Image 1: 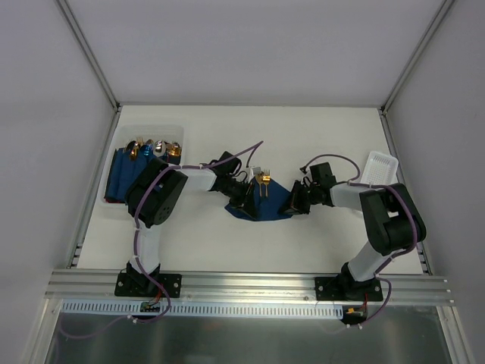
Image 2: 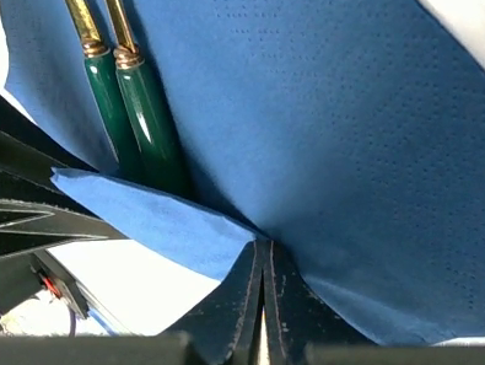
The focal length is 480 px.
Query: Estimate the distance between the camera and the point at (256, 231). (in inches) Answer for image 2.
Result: approximately 5.9 in
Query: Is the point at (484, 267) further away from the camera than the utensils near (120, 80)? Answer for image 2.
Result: no
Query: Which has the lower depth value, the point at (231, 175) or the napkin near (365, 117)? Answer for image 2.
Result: the napkin near (365, 117)
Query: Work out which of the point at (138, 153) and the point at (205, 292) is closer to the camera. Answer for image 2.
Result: the point at (138, 153)
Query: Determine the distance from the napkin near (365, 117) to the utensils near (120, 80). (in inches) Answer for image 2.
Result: approximately 3.2 in
